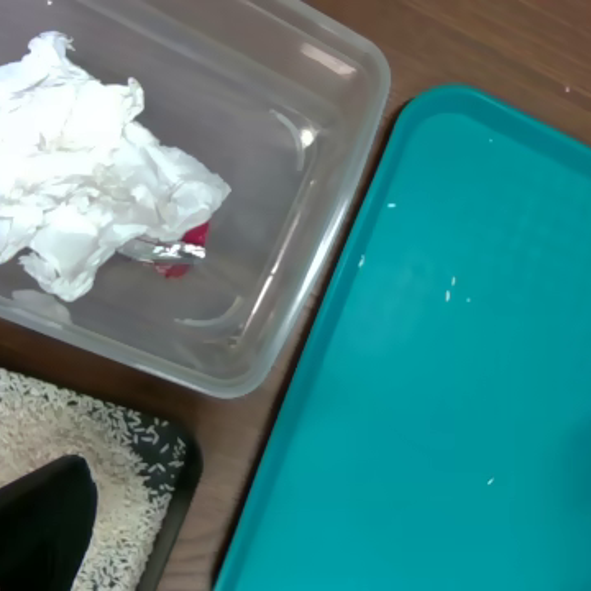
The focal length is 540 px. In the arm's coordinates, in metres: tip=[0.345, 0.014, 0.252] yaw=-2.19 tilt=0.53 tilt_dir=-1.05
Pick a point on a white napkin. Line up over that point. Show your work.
White napkin: at (74, 186)
Spot straight below the gripper: (270, 377)
Gap right in the picture ~ -0.097 m
Gap up in the picture ~ 0.094 m
Picture right, in the arm's axes = (cos(yaw), sin(yaw)) = (cos(-2.19), sin(-2.19)) = (-0.580, -0.814)
Picture up, in the arm's axes = (-sin(yaw), cos(yaw)) = (0.814, -0.580)
Move = gap right * picture right + gap up * picture up = -0.097 * (-0.580, -0.814) + 0.094 * (0.814, -0.580) = (0.133, 0.024) m
Goal = tip + move = (0.345, 0.014) + (0.133, 0.024) = (0.478, 0.038) m
Distance to move = sqrt(0.133**2 + 0.024**2) = 0.135 m
Lined up before the move (within 0.02 m)? 0.135 >= 0.02, so no
